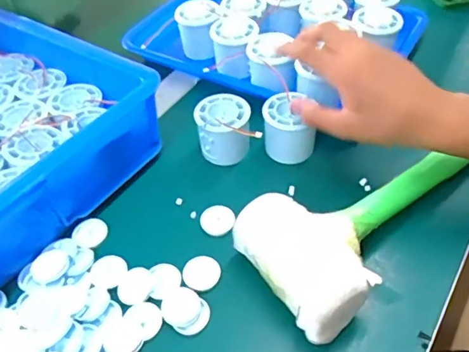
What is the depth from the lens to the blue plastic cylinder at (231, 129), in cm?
48.8
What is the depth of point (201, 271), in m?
0.402
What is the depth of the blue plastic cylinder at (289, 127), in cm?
48.0
